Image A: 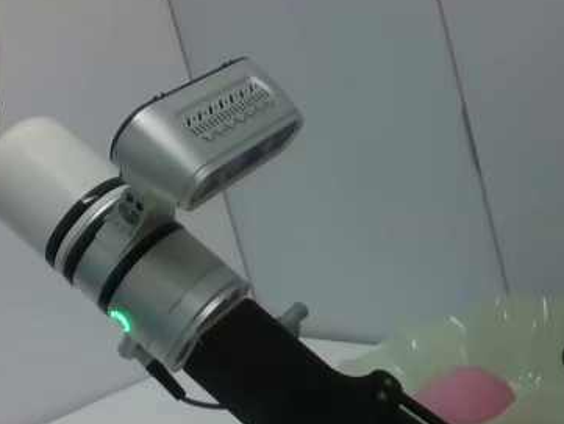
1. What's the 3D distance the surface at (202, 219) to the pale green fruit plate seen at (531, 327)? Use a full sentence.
Taking depth into account, the surface at (202, 219) and the pale green fruit plate seen at (531, 327) are 45.2 cm apart.
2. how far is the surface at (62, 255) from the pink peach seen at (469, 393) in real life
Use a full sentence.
From the pink peach seen at (469, 393) to the surface at (62, 255) it is 24.5 cm.
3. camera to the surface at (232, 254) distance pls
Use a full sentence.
The surface at (232, 254) appears at a camera distance of 104.7 cm.
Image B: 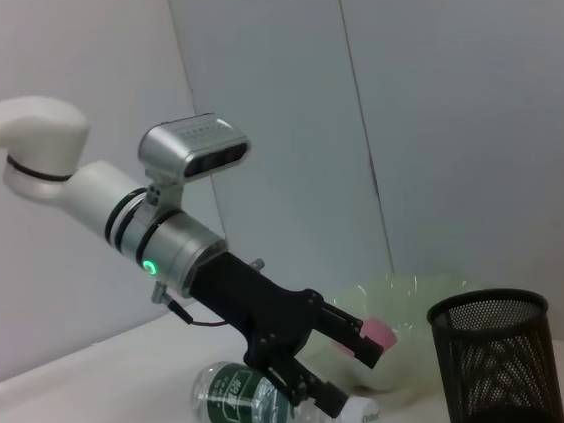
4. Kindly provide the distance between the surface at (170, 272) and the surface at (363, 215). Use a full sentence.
distance from the surface at (170, 272) to the surface at (363, 215) is roughly 35.0 cm
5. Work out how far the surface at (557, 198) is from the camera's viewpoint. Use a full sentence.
The depth at the surface at (557, 198) is 55.1 cm.
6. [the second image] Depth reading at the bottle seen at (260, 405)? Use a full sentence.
The bottle seen at (260, 405) has a depth from the camera of 49.9 cm.
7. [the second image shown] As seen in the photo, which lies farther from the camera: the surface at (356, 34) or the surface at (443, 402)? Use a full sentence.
When the surface at (356, 34) and the surface at (443, 402) are compared by camera distance, the farther is the surface at (356, 34).
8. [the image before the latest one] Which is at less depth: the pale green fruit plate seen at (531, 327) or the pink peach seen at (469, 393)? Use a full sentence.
Comparing the pale green fruit plate seen at (531, 327) and the pink peach seen at (469, 393), the smaller distance from the camera belongs to the pink peach.
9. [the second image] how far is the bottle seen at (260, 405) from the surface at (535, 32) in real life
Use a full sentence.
The 3D distance between the surface at (535, 32) and the bottle seen at (260, 405) comes to 39.6 cm.
